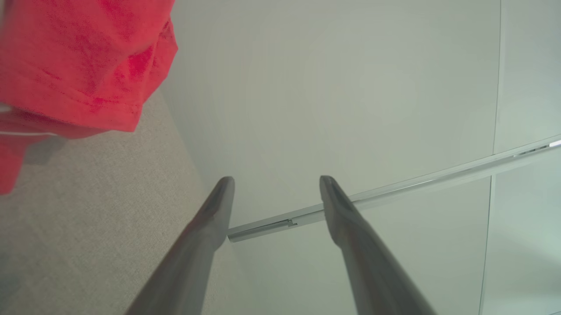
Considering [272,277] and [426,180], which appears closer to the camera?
[426,180]

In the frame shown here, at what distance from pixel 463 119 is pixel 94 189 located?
34.50 inches

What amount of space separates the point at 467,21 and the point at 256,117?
0.62m

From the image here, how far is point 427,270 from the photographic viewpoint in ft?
2.81

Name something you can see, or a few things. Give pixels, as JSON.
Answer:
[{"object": "garment", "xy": [79, 61]}]

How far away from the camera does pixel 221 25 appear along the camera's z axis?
0.54 meters

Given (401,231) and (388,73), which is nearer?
(388,73)

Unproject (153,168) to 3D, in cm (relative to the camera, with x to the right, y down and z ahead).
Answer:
(-15.7, 0.4, 26.1)

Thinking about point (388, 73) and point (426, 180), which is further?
point (426, 180)

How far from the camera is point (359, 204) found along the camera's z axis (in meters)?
0.75

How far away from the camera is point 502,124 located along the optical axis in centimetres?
65.6

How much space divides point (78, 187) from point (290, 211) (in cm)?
64.8

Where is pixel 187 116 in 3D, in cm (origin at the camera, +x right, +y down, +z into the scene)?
(-26.6, -14.0, 61.2)

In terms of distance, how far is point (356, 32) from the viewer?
562 millimetres

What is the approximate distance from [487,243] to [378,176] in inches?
23.01

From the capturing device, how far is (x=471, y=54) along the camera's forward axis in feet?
1.88

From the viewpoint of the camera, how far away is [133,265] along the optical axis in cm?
18.9

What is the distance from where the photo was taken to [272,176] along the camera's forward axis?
27.73 inches
